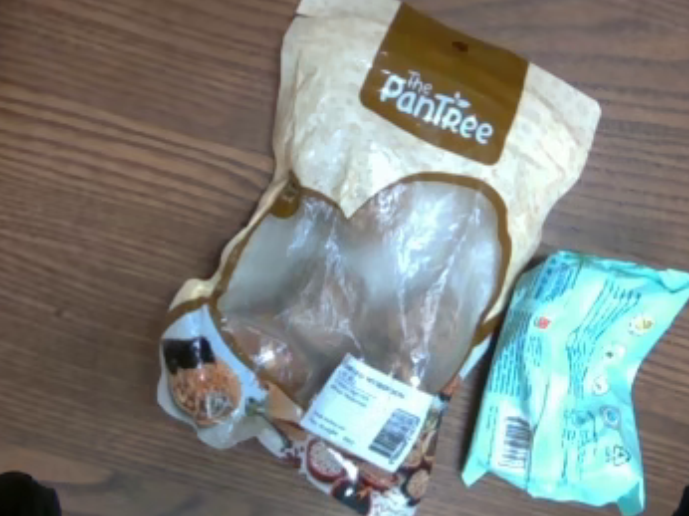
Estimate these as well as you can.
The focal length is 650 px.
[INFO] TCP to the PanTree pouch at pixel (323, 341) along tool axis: 7 inches
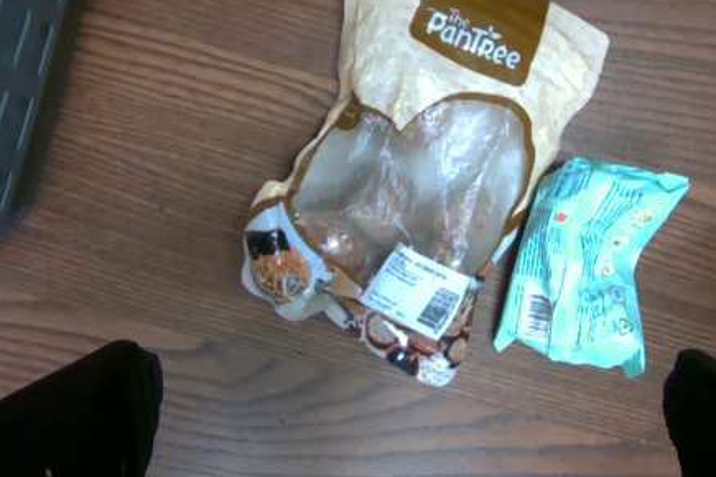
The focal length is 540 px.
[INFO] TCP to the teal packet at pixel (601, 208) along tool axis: 7 inches
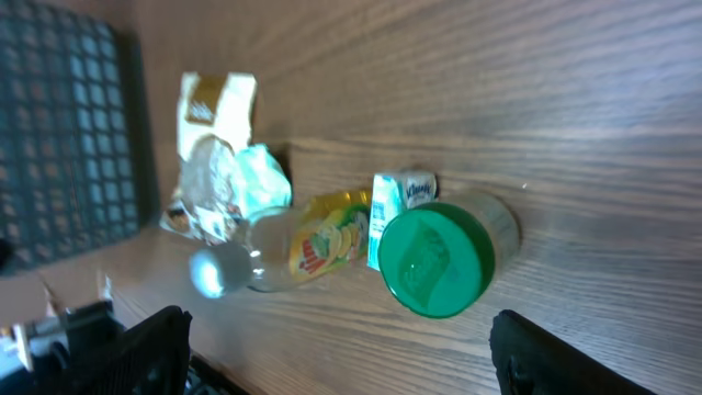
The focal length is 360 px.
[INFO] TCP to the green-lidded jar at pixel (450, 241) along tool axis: 4 inches
